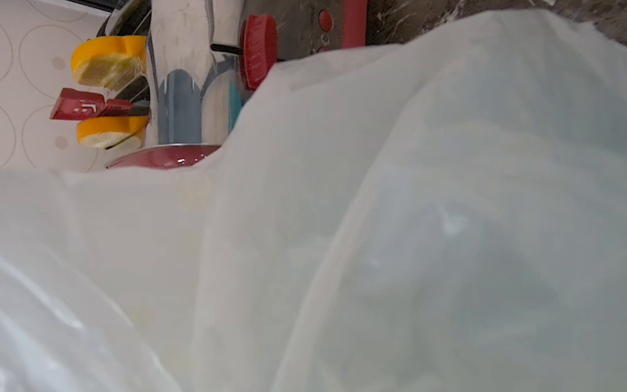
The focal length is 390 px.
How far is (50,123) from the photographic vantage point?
0.547m

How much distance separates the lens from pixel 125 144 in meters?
0.343

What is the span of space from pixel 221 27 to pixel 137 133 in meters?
0.114

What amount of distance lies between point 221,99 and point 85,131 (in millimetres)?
138

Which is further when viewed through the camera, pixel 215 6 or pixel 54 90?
pixel 54 90

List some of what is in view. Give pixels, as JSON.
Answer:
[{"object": "bag", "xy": [362, 320]}]

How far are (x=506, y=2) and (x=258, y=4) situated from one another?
171 mm

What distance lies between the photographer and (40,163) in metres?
0.532

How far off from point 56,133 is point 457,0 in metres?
0.539

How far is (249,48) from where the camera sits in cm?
29.3

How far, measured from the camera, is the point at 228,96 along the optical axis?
0.292 meters

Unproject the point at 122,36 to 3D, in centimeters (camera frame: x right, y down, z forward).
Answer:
(-16.1, -12.3, 32.1)

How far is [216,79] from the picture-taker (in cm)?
28.9

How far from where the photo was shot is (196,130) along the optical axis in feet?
0.927

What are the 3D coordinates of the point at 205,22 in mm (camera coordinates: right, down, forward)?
(-79, -115, 288)

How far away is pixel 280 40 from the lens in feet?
1.040
